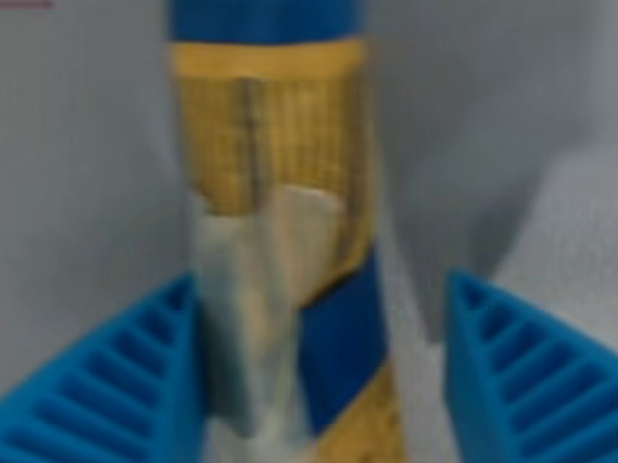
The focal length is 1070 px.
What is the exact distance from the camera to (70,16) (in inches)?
7.40

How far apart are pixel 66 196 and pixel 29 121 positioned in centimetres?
1.5

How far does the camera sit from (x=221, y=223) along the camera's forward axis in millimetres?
167

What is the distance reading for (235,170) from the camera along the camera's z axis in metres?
0.16

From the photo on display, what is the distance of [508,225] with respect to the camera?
0.20 meters

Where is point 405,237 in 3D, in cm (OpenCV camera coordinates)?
(1.8, 0.1, 20.2)

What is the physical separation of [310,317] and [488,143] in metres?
0.05

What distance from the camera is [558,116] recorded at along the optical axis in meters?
0.19

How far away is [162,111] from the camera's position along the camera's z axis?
194mm

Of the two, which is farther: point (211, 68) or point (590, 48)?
point (590, 48)

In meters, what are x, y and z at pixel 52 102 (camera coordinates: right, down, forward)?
(-0.045, -0.023, 0.193)

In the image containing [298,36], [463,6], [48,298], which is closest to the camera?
[298,36]

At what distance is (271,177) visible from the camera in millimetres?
161

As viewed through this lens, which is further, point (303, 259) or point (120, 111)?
point (120, 111)

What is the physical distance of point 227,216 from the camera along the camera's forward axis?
0.544 ft

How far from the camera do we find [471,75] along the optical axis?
0.19m

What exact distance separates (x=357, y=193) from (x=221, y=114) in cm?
2.5

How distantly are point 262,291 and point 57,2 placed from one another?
62 millimetres

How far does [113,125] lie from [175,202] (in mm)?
18

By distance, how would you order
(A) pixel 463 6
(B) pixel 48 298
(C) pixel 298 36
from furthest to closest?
(B) pixel 48 298, (A) pixel 463 6, (C) pixel 298 36

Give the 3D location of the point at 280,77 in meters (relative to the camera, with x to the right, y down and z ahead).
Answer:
(-0.004, -0.022, 0.155)

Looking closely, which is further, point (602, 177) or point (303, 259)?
point (602, 177)

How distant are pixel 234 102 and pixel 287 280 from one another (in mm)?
30
